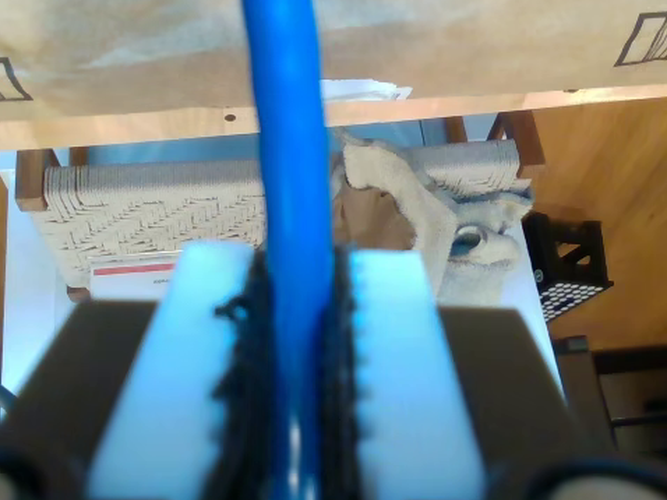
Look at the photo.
larger camera distance the surface at (391, 74) or the surface at (489, 293) = The surface at (489, 293)
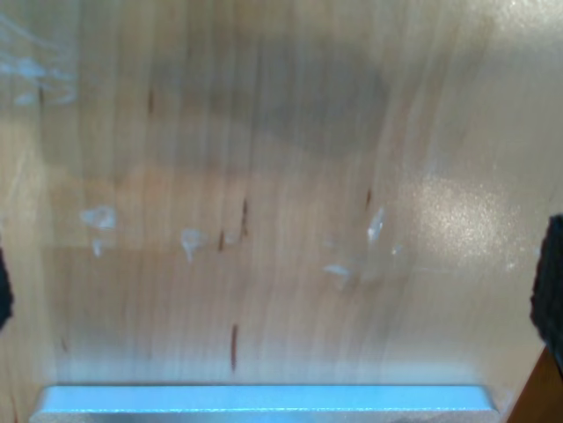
larger camera distance the surface at (309, 407) or the surface at (76, 92) = The surface at (309, 407)
